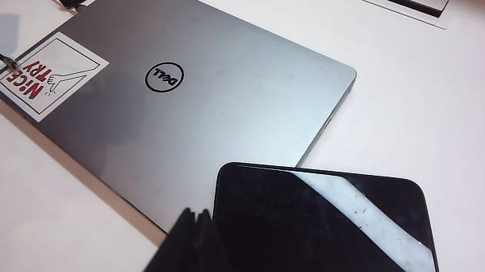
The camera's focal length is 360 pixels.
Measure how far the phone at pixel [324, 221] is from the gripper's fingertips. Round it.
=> 20 cm
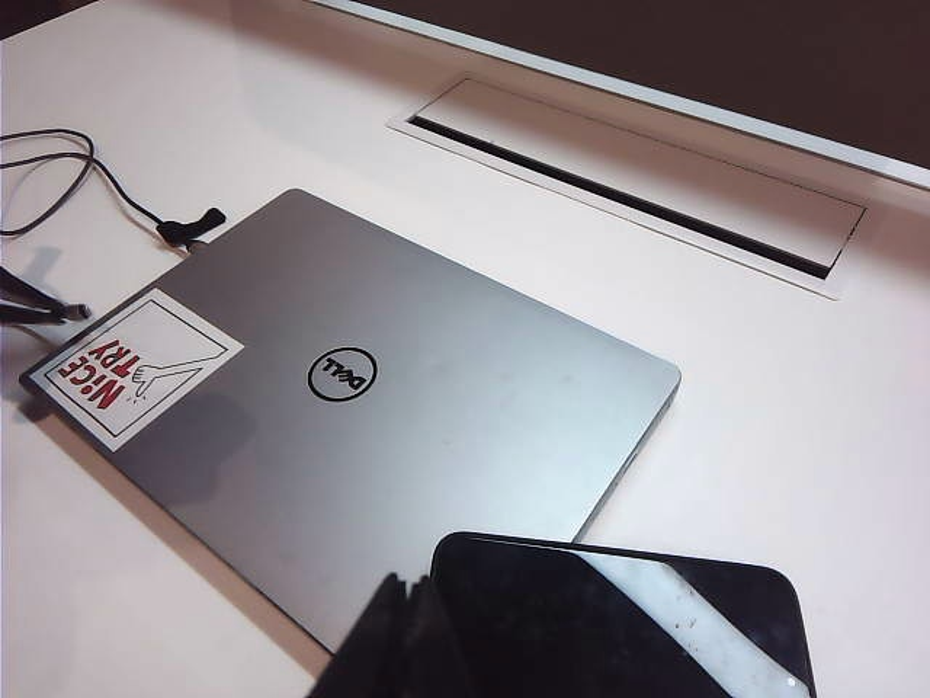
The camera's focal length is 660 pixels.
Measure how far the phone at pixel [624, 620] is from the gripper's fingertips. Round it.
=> 22 cm
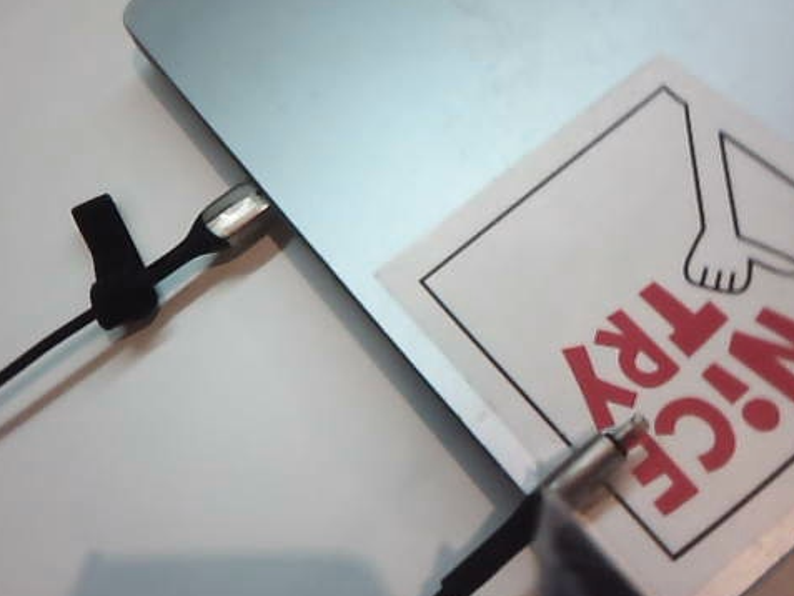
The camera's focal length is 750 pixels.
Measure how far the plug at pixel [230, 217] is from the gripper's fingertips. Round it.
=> 12 cm
